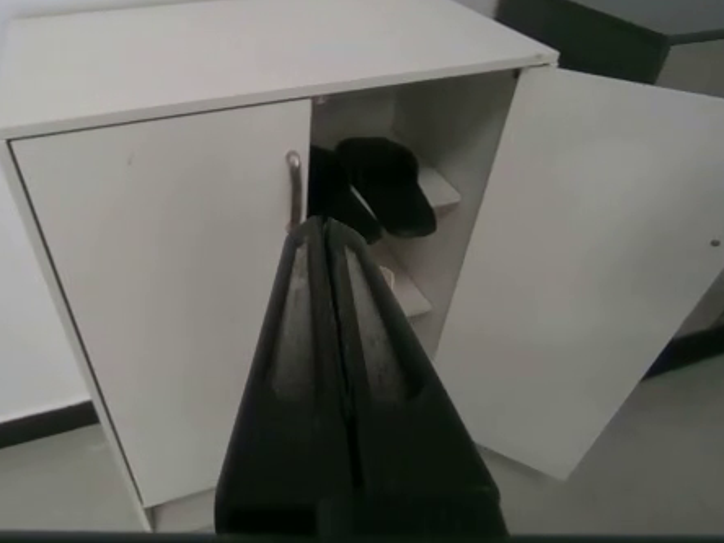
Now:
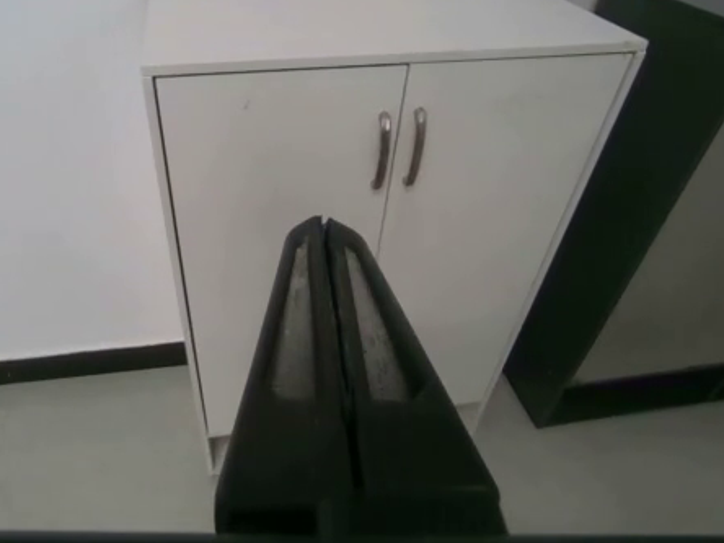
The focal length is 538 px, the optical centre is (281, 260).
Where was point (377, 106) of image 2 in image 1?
[284, 146]
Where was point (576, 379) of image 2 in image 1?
hidden
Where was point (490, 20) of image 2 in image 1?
[395, 37]
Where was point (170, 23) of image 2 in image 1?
[32, 66]
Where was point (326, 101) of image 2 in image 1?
[225, 146]
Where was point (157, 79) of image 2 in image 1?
[13, 142]
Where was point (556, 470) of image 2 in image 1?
[509, 476]
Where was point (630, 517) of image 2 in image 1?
[583, 513]
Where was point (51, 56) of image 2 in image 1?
out of view
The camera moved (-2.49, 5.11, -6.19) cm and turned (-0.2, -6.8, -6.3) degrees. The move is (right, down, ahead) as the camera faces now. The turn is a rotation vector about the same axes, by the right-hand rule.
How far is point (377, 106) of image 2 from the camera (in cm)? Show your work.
In image 1: (284, 146)
Lens distortion: small
Corrected for the turn = (284, 146) rotated by (0.2, 6.8, 6.3) degrees = (361, 148)
Parallax in y = 148 - 106 = 42 px
Pixels from centre = 148 - 260 = -112 px
Depth = (focal length × move down - pixels from centre × move ahead) / parallax = (538 × 5.11 - (-112) × (-6.19)) / 42 = (2749.18 - 693.28) / 42 = 2055.9 / 42 = 49.0 cm
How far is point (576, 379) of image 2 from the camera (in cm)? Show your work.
In image 1: hidden, so can't triangulate
Depth ≈ 90.3 cm
